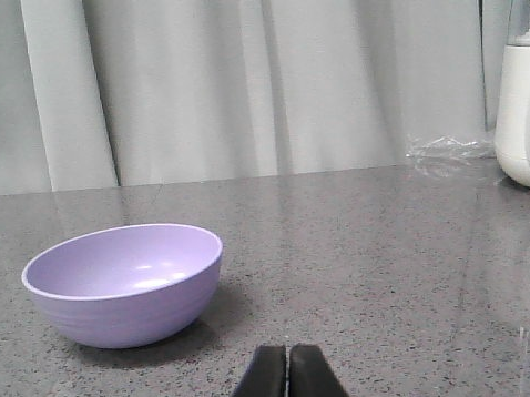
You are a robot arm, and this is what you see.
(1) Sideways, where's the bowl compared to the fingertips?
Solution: left by 0.103 m
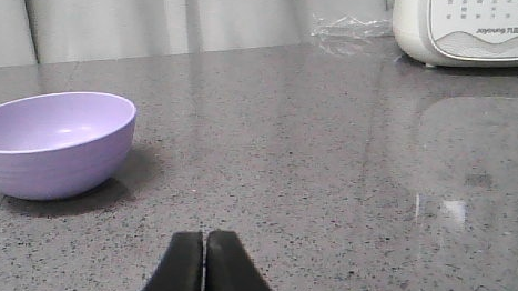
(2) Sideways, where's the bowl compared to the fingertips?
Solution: left by 0.127 m
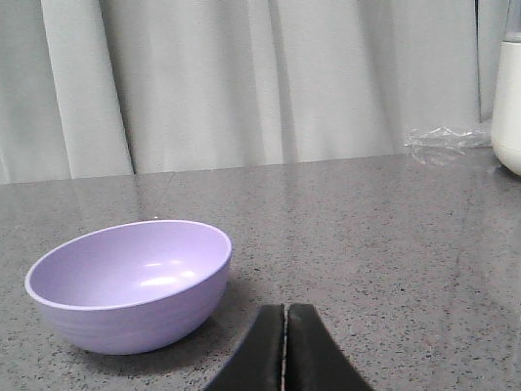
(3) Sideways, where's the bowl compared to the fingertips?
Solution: left by 0.122 m
